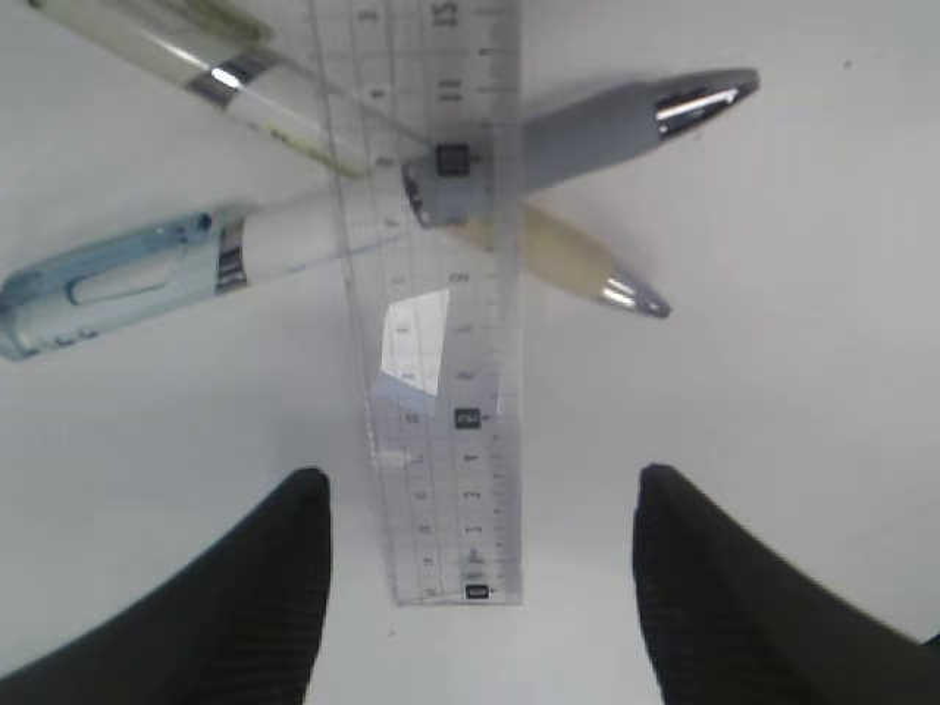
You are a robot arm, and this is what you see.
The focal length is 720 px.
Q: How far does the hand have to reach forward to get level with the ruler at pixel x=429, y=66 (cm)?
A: 1.0
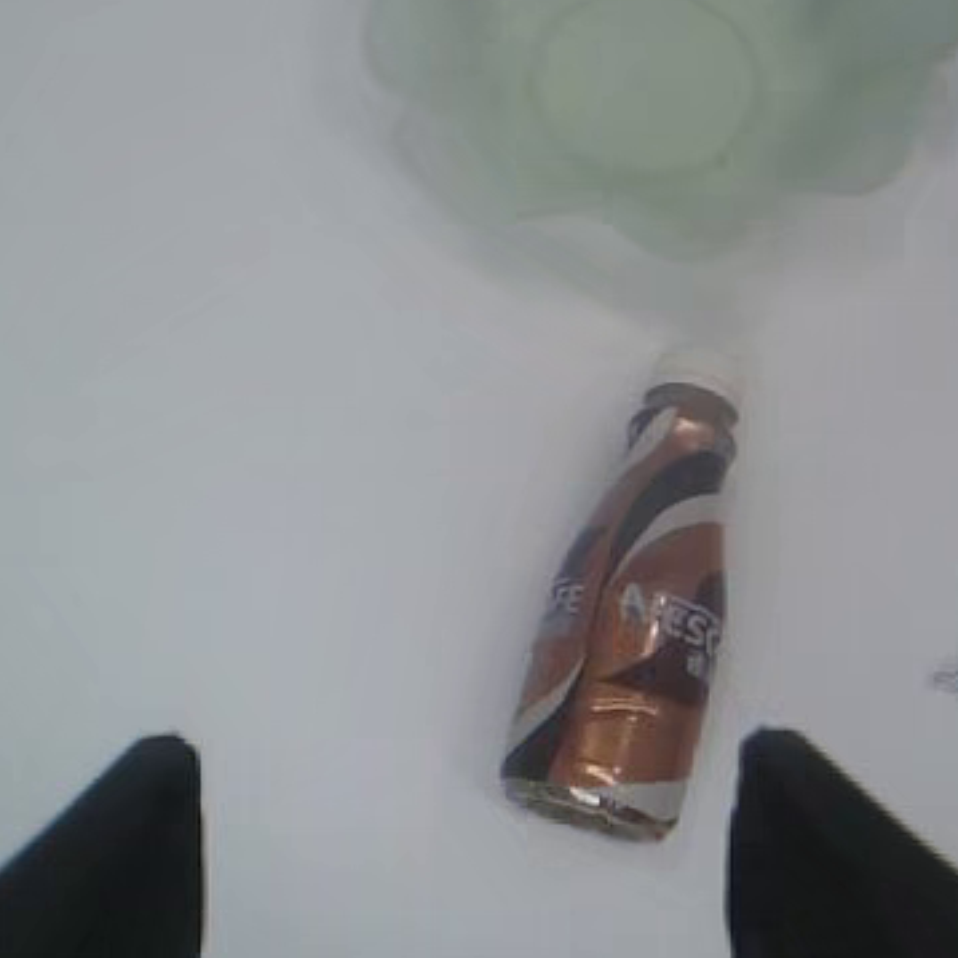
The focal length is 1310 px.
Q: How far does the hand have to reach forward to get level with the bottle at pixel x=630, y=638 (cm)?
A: 25.4
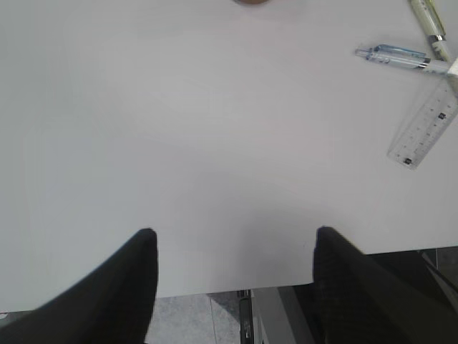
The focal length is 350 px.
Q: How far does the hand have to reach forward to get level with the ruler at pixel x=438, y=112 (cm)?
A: 22.3
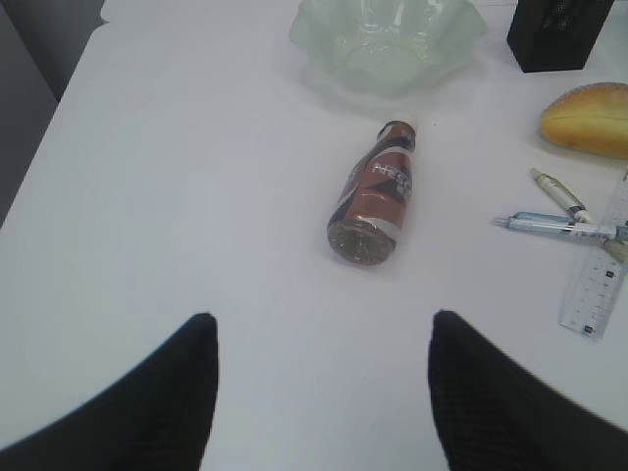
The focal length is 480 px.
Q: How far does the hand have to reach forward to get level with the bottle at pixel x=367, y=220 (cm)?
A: 24.4
